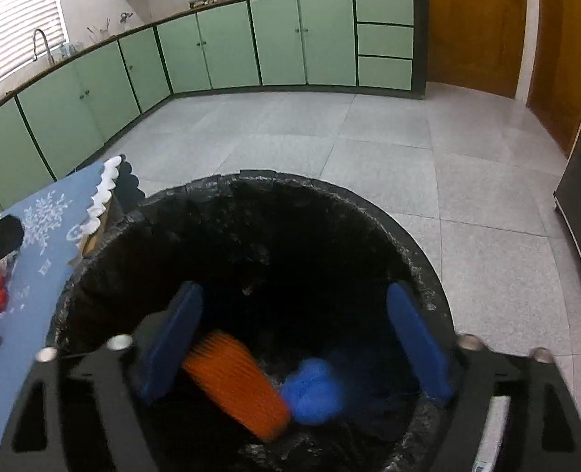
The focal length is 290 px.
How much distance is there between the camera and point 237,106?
179.0cm

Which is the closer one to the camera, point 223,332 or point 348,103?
point 223,332

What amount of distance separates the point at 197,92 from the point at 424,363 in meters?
2.543

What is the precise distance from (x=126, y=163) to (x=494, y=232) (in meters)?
1.110

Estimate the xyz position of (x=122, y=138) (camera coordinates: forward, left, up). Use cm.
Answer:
(179.7, 128.5, 71.5)

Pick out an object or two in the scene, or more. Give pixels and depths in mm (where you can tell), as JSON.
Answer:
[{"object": "blue-clothed table", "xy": [34, 233]}, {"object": "blue crumpled wad", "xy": [313, 391]}, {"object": "black liner", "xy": [415, 252], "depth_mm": 201}]

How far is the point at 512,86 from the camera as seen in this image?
62.34 inches

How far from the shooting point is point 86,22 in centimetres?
142.9

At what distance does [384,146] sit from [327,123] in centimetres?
37.5

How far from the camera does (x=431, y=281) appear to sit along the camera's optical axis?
18.0 centimetres

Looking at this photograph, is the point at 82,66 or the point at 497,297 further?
the point at 82,66

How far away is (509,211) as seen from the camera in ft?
2.851

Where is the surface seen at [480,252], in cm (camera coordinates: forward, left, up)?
(77.9, -61.6, -6.7)

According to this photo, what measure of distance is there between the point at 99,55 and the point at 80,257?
1995 mm

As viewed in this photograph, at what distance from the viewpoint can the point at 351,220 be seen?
24.7 cm

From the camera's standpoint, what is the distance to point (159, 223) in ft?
0.922

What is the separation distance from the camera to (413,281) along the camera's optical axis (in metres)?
0.186
